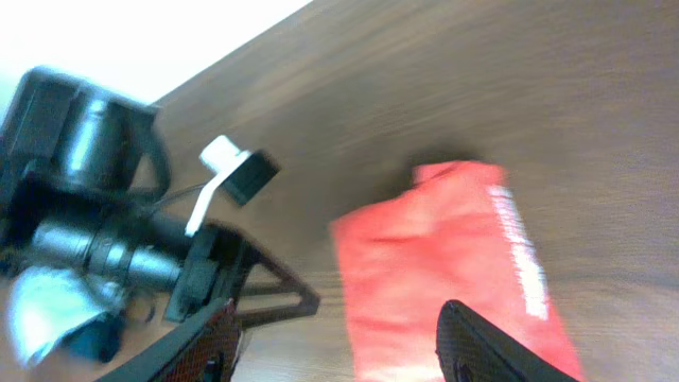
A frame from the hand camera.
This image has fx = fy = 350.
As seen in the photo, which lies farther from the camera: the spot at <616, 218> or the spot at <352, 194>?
The spot at <352, 194>
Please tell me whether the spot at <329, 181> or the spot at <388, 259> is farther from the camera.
The spot at <329, 181>
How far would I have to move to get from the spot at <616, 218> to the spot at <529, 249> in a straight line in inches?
Approximately 2.5 inches
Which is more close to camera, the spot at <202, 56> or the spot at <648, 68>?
The spot at <648, 68>
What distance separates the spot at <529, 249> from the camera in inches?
Approximately 11.0 inches
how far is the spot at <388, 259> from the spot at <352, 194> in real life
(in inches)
Approximately 4.2 inches
